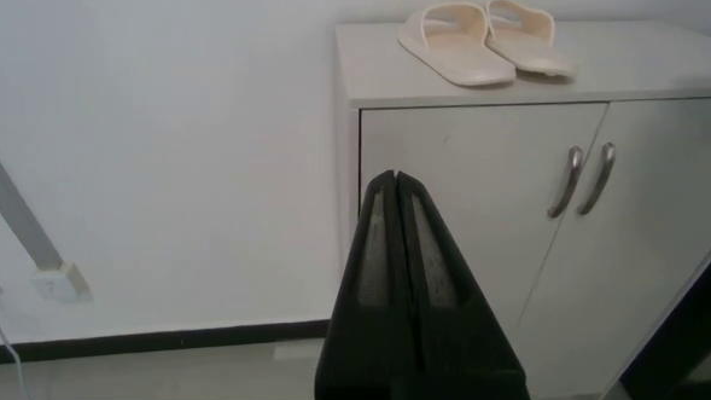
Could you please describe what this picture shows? A closed black gripper points toward a white two-door cabinet with a pair of pale slippers on top, standing against a white wall with a dark baseboard.
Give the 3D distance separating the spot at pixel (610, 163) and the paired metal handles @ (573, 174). 1.8 inches
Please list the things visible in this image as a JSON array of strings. ["black gripper", "white cabinet", "pale slippers", "metal door handles", "white wall", "dark baseboard", "grey strip on the wall", "white wall box", "white cable", "floor"]
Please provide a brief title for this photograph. Gripper Facing a White Cabinet
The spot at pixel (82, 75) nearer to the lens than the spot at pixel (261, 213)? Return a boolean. true
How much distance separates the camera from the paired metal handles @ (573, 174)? 18.3 inches
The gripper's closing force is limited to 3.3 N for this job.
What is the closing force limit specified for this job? The closing force limit is 3.3 N.
